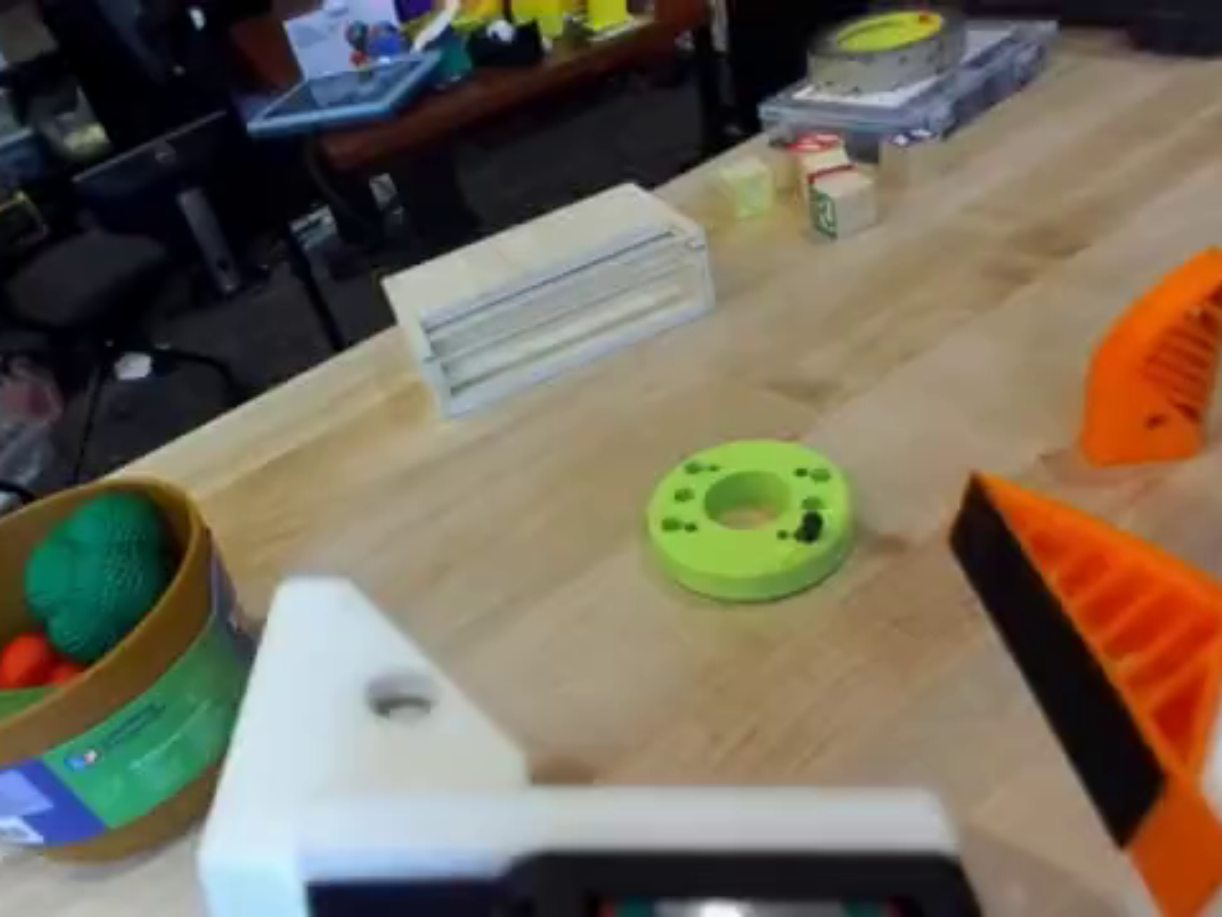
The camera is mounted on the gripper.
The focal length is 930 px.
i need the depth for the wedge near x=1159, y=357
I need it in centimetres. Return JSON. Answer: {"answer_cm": 35.7}
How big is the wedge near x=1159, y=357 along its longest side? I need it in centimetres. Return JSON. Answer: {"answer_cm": 8.3}
